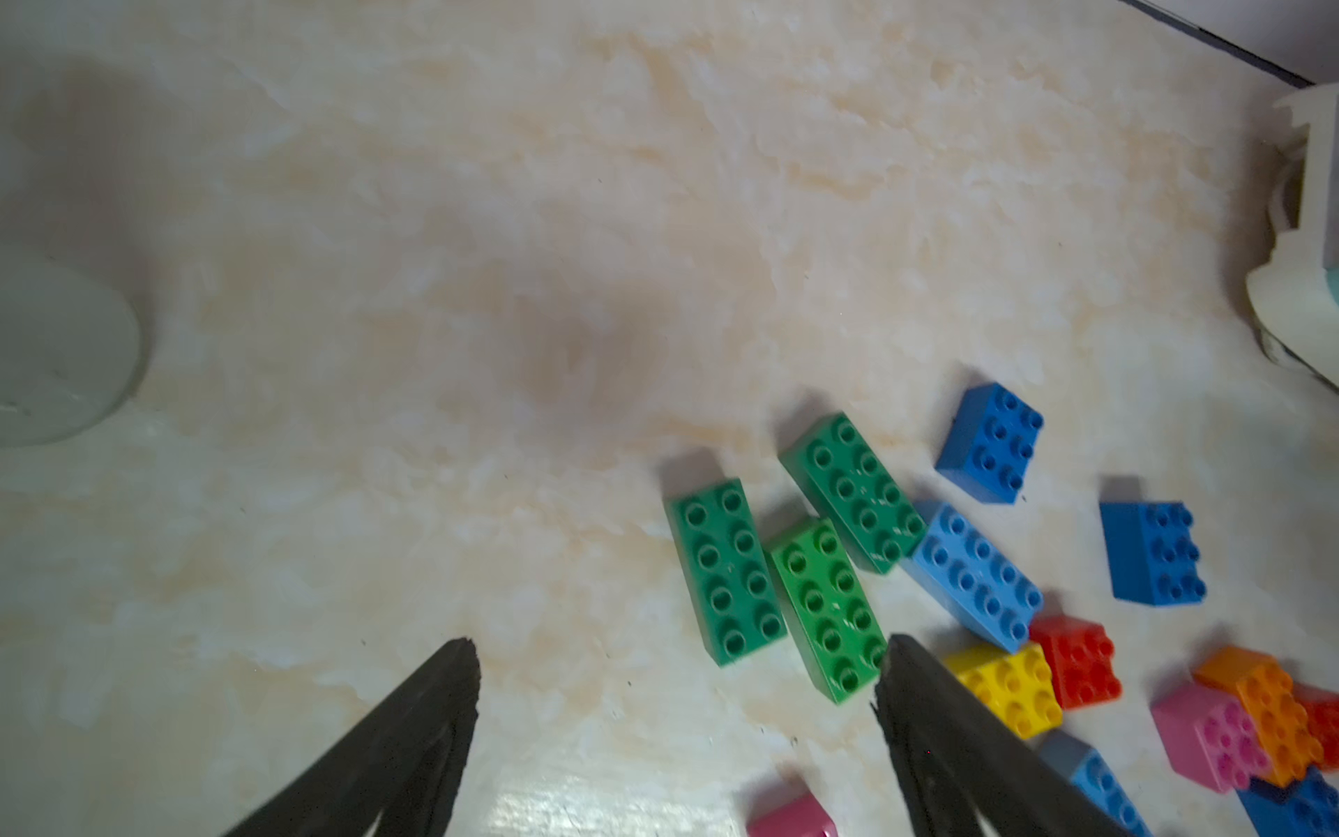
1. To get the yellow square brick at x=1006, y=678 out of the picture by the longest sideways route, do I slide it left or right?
left
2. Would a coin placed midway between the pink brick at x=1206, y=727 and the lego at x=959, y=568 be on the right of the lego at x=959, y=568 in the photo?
yes
